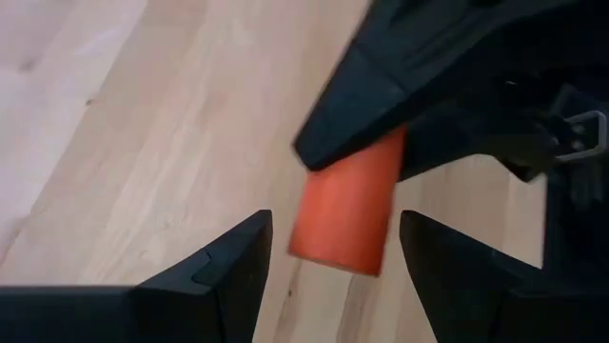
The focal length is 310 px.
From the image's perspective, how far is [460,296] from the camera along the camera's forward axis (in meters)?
0.071

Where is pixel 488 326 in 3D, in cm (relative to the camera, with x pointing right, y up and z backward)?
(3.7, -3.1, -6.2)

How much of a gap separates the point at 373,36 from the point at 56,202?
23.8 cm

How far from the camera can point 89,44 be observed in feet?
0.803

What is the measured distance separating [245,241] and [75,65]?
0.251 meters

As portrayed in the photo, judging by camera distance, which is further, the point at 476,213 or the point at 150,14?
the point at 476,213

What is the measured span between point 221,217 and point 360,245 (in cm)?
17.0

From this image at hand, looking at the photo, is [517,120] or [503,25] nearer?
[503,25]

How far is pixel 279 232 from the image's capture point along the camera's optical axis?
24.3cm

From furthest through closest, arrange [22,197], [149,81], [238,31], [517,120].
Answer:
[238,31] → [149,81] → [22,197] → [517,120]

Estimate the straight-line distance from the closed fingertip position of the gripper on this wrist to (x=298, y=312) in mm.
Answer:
150

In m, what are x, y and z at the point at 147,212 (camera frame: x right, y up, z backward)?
(-0.117, -0.028, -0.225)

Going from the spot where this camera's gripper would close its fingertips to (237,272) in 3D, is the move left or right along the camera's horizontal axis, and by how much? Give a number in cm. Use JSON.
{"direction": "left", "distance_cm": 2.6}

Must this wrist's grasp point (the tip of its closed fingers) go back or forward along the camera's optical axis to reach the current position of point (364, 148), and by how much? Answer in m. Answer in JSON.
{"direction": "back", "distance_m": 0.019}

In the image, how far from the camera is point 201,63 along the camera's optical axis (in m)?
0.263

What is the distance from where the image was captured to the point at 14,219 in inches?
8.09

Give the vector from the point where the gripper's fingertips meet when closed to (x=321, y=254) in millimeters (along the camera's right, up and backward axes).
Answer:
(-6, -4, 22)

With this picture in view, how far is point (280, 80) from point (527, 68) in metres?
0.223

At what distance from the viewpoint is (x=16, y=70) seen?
8.98 inches

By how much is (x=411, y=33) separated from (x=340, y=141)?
0.034m

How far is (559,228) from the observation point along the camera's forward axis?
0.305 meters

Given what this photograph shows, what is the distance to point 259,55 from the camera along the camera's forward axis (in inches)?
10.90

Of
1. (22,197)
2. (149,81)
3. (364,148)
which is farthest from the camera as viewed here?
(149,81)

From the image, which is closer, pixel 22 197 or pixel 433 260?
pixel 433 260

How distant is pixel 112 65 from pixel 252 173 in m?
0.142

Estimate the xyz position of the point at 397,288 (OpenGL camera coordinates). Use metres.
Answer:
(0.075, -0.094, -0.254)

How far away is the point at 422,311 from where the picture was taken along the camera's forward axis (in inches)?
10.01
